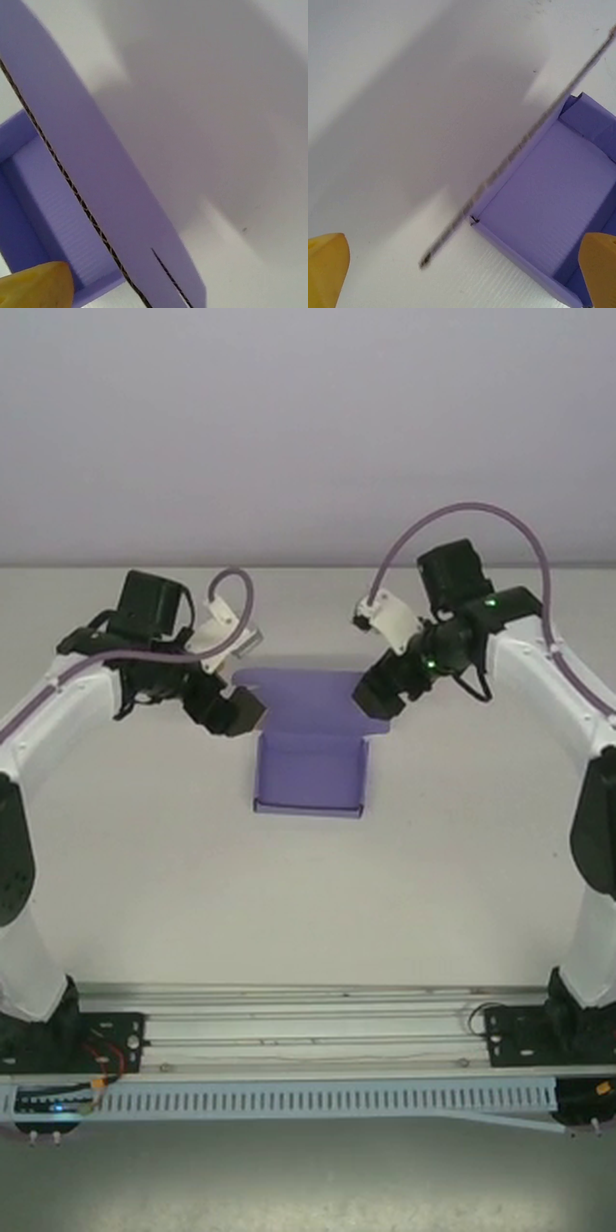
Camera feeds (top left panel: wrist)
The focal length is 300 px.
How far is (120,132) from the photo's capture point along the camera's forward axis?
26.9 centimetres

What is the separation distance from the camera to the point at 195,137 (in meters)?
0.26

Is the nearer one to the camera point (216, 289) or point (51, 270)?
point (51, 270)

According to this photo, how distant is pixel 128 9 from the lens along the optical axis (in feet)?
0.95

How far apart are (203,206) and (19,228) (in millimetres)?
156

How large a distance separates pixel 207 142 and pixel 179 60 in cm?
8.2

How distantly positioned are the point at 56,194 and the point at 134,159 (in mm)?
75

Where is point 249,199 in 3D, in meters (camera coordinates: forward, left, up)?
(0.238, -0.079, -0.038)

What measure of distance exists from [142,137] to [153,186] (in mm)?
45

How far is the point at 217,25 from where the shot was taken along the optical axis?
0.884 feet

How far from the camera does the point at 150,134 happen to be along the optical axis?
0.26 metres

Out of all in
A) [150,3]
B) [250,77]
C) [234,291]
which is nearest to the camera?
[234,291]

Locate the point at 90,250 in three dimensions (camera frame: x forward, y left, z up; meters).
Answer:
(0.255, 0.053, -0.081)

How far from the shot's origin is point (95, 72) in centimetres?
28.4

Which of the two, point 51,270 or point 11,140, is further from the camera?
point 11,140

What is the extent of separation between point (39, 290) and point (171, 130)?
19.5cm

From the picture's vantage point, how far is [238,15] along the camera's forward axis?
0.27 metres

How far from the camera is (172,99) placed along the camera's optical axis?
0.870ft

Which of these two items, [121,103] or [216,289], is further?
[121,103]

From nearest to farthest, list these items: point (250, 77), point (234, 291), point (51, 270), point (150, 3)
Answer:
point (51, 270), point (234, 291), point (250, 77), point (150, 3)

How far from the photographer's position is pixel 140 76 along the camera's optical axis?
27.5cm

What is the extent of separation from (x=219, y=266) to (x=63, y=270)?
171mm

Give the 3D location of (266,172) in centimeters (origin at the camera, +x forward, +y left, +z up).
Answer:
(23.9, -9.5, -1.5)
